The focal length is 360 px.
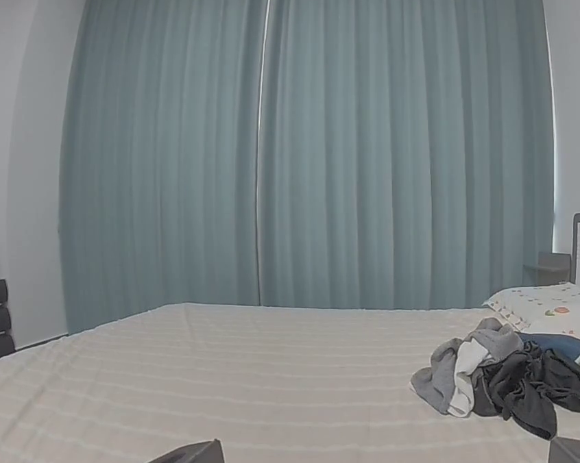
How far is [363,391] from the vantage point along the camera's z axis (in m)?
0.702

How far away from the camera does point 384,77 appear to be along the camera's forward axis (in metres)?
1.912

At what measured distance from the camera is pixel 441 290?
71.14 inches

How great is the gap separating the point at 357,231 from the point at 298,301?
1.729ft

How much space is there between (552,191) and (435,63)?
99.7 centimetres

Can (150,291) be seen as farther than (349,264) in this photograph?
Yes

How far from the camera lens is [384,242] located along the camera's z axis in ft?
6.239

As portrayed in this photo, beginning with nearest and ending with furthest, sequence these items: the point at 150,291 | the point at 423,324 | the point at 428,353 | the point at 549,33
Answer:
the point at 428,353 → the point at 423,324 → the point at 549,33 → the point at 150,291

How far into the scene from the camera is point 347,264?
1964 millimetres

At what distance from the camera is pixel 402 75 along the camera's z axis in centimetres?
188.3

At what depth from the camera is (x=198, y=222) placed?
7.359 feet

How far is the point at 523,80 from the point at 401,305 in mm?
1491

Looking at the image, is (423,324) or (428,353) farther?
(423,324)

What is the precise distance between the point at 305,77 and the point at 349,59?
272 millimetres

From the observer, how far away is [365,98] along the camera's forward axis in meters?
1.944

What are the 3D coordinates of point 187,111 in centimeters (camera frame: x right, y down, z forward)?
(-66.7, -75.8, 227.7)

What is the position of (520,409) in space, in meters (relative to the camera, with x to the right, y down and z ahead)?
(0.398, 0.318, 0.494)

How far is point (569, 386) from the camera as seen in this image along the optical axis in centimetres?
51.0

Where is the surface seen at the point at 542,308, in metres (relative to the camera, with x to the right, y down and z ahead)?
(0.824, 0.245, 0.959)

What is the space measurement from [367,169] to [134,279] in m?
1.681

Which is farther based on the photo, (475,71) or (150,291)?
(150,291)

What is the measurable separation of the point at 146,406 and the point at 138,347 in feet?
1.498

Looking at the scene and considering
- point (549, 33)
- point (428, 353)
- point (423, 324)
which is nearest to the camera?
point (428, 353)
